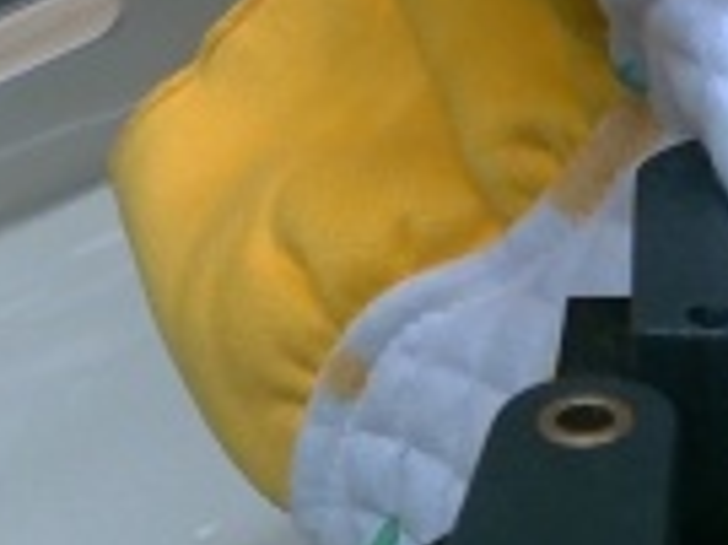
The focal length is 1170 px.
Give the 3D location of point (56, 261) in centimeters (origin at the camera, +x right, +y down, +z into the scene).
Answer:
(-8.9, -0.4, 38.8)

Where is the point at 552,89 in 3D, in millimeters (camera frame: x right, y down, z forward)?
(22, -21, 136)

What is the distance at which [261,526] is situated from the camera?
0.34m

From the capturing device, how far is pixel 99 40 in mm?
357

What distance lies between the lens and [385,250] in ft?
0.53

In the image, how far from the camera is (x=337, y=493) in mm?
158

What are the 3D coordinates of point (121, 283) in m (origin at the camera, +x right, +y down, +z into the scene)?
(-0.069, 0.002, 0.379)

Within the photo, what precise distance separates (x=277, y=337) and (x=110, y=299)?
216 mm

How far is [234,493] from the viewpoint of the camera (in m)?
0.34

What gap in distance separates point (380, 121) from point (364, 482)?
0.05 meters

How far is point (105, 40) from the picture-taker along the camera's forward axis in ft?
1.17

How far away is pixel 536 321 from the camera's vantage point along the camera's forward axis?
121 millimetres

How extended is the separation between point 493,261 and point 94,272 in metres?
0.27

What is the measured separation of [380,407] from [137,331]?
0.23 metres

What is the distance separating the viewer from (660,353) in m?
0.08

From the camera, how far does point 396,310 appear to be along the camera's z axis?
147 millimetres
